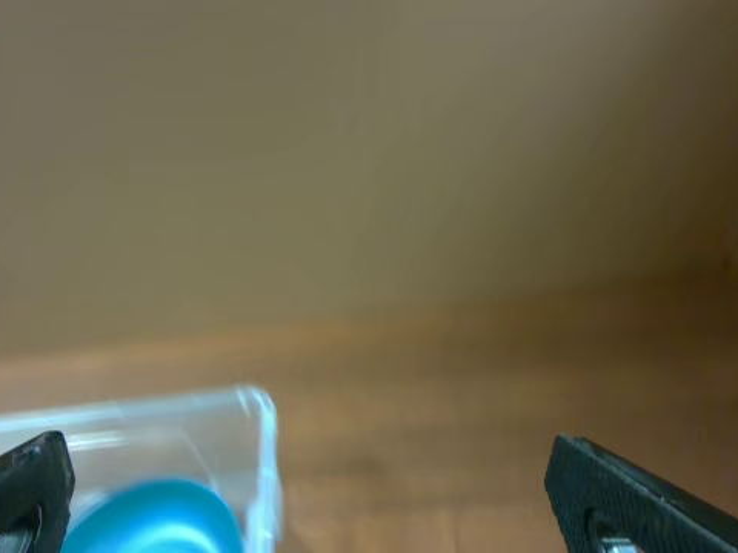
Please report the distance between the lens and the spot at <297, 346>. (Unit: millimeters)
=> 673 mm.
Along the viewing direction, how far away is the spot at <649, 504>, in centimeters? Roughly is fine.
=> 7 cm.
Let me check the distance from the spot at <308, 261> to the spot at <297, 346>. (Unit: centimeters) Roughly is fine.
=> 12 cm.
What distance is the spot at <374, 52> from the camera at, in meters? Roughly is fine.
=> 0.47 m.
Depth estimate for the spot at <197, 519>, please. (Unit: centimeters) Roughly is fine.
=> 45 cm.
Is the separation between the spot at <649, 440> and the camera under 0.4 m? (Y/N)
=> N.
